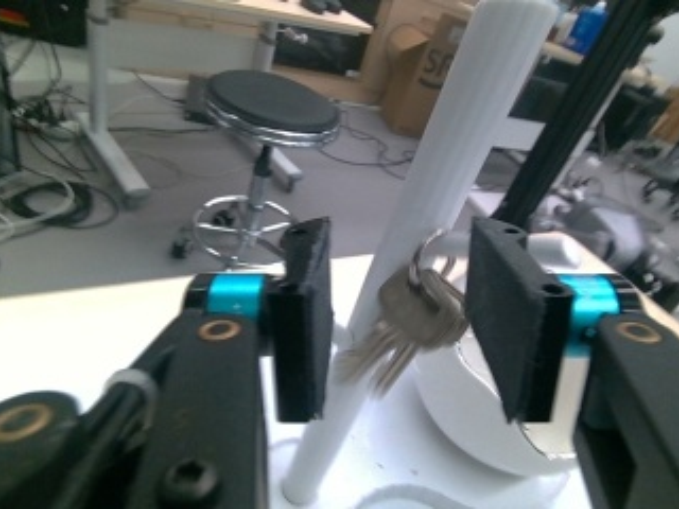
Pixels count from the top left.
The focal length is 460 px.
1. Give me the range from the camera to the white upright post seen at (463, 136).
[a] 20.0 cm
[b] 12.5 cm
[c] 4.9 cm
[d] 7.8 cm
b
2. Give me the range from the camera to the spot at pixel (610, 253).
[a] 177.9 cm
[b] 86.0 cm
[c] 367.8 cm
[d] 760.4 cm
a
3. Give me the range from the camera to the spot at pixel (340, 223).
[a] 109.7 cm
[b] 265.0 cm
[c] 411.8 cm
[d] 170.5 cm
d
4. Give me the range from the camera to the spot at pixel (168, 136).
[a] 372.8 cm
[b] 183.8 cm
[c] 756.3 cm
b
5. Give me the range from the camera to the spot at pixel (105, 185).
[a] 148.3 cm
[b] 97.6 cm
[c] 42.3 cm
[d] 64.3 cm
a
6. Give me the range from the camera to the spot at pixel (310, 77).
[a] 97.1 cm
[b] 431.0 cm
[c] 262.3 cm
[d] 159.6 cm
c
